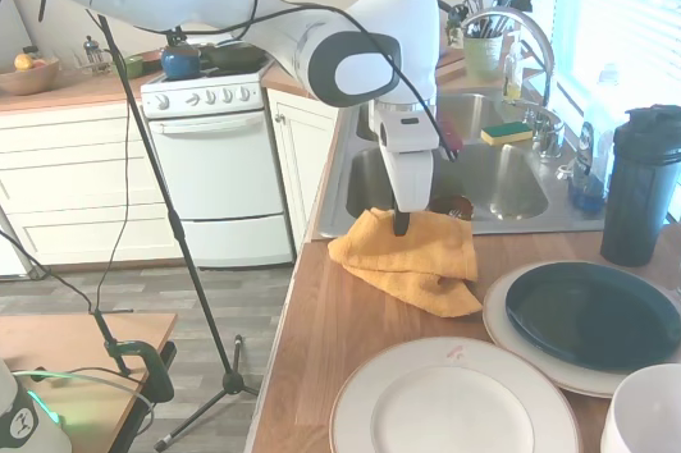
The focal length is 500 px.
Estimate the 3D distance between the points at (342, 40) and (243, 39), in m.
0.15
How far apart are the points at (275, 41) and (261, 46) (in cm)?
1.9
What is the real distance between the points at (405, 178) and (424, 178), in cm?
2.4
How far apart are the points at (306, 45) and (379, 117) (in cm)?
12.6
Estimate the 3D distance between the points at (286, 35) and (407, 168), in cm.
22.2
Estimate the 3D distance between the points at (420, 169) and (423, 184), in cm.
2.0
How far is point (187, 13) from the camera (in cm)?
49.1
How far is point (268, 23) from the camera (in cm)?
60.9
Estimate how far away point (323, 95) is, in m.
0.56
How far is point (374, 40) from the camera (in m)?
0.54
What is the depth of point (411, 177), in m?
0.61
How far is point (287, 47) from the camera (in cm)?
60.9
